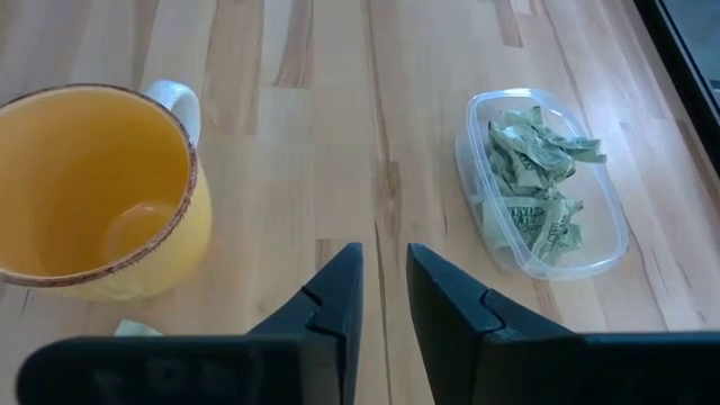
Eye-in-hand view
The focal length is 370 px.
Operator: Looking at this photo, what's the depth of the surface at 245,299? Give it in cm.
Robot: Roughly 23.2 centimeters.
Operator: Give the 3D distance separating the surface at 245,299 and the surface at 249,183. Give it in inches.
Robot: Roughly 3.2 inches.
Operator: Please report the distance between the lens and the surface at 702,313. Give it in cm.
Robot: Roughly 29.7 centimeters.
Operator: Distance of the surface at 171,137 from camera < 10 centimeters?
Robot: No.
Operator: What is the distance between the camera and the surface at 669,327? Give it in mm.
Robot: Roughly 285 millimeters.
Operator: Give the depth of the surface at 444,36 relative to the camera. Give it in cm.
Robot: Roughly 36.2 centimeters.
